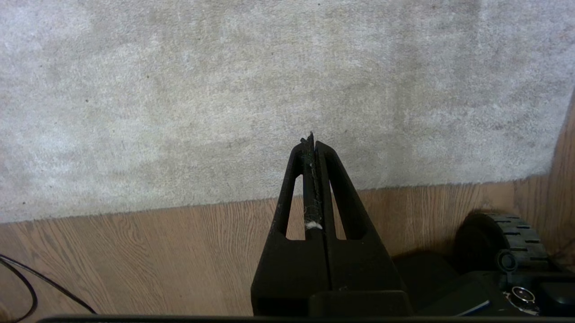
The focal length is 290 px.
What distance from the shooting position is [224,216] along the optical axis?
0.553 metres

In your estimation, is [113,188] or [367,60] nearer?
[367,60]

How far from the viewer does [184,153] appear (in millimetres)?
494

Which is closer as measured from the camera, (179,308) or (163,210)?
(163,210)

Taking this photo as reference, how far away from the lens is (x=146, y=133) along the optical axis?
0.482 metres

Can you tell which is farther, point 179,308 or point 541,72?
point 179,308

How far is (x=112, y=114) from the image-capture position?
47.0cm

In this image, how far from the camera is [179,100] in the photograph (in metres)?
0.455

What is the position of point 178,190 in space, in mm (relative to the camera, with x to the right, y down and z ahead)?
(-197, 41, 525)

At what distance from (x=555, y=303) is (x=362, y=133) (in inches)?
12.12

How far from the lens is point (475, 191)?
1.701 feet

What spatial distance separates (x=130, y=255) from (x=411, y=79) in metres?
0.625

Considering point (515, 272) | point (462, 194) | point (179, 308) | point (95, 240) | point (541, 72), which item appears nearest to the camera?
point (515, 272)

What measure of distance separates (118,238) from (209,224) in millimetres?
197

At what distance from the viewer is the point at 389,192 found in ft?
1.703

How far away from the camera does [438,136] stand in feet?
1.515

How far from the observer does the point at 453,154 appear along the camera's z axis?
1.543ft

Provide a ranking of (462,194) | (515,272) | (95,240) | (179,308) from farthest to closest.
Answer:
(179,308)
(95,240)
(462,194)
(515,272)

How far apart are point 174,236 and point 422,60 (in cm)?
53.4

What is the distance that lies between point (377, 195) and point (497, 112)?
8.82 inches

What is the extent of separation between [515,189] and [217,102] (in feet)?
1.755

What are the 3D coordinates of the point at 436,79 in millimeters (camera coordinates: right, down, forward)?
(219, -131, 428)

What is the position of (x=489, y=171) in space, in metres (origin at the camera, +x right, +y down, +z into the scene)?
(0.329, 0.006, 0.473)
